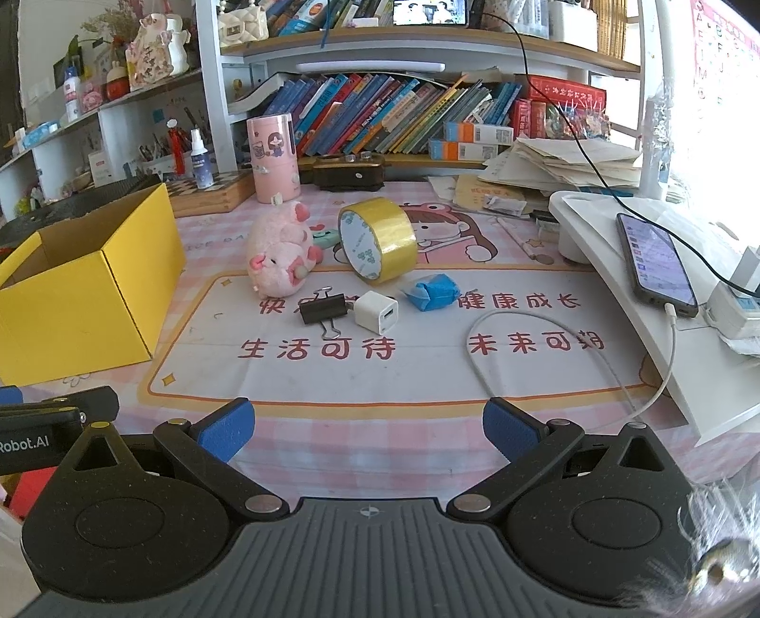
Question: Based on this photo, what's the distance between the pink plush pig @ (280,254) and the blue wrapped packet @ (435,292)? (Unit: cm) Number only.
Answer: 15.1

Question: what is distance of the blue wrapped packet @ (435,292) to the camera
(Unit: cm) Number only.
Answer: 32.1

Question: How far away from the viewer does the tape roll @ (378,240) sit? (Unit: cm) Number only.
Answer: 32.0

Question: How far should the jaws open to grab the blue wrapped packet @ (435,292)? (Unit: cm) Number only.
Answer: 3.2

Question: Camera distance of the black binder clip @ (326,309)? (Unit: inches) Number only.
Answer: 12.6

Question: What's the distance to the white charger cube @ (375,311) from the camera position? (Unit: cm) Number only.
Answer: 29.6

